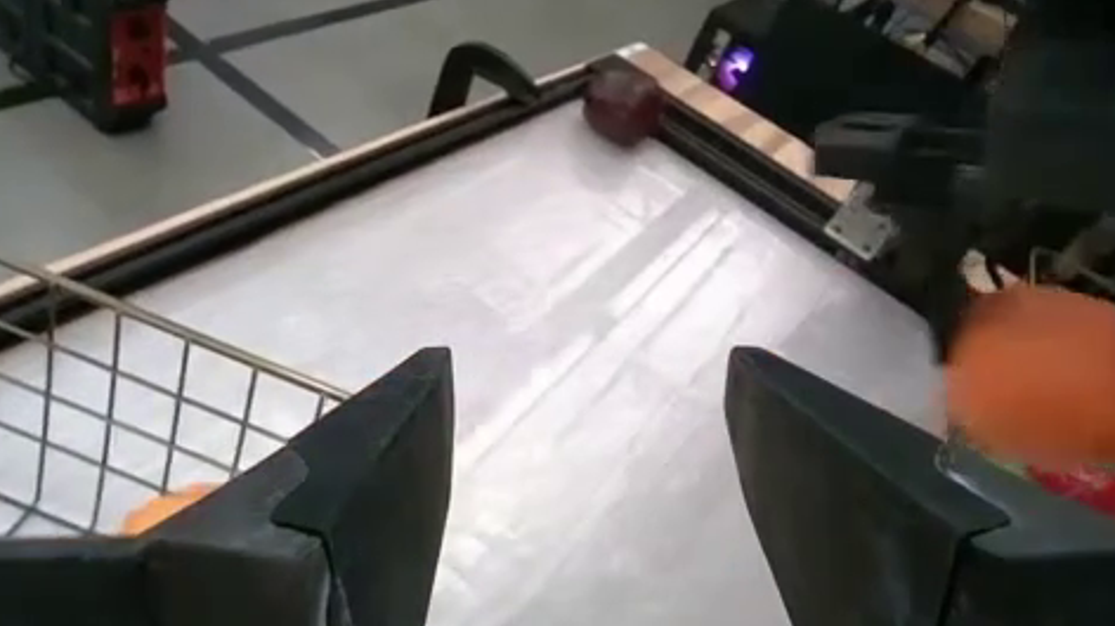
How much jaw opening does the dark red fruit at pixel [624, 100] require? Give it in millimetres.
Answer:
It's about 75 millimeters across.
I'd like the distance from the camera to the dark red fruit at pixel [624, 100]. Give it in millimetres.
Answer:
Roughly 725 millimeters from the viewpoint.
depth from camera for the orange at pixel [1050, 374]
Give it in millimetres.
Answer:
It's roughly 286 millimeters from the lens.
